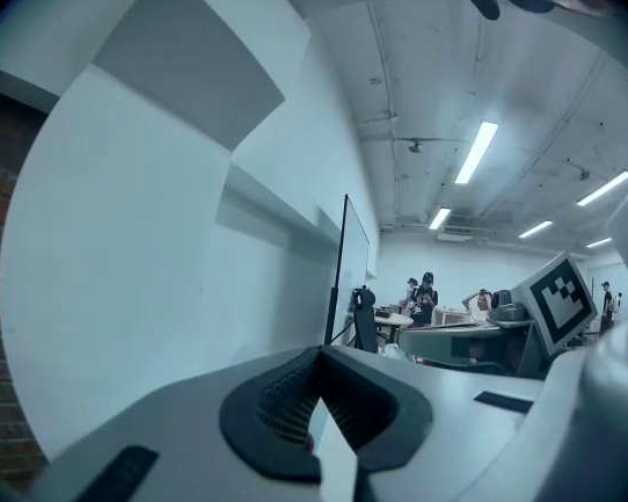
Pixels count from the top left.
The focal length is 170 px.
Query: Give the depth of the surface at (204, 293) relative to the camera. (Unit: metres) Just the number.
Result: 0.57
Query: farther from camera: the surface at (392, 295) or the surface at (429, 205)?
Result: surface at (392, 295)
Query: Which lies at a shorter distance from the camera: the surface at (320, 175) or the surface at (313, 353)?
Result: surface at (313, 353)
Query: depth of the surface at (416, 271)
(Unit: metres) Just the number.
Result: 4.89
